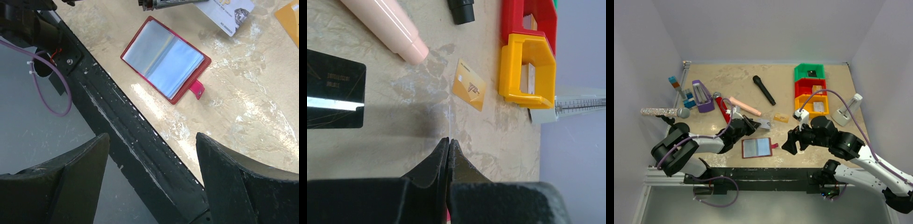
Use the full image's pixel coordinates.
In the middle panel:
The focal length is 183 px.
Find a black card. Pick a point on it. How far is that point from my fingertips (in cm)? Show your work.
Where the fingertips would meet: pixel (449, 143), depth ≈ 14.8 cm
Black card: pixel (332, 95), depth ≈ 13.3 cm
Ahead = object depth - fingertip depth = 13.3 - 14.8 = -1.5 cm
Right of the fingertips ≈ -8.5 cm
Down from the fingertips ≈ -3.7 cm
Total distance = √(ahead² + right² + down²) = √((-1.5)² + (-8.5)² + (-3.7)²) = 9.4 cm
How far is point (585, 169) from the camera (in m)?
0.603
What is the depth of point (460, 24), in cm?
25.8
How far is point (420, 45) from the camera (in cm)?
16.5
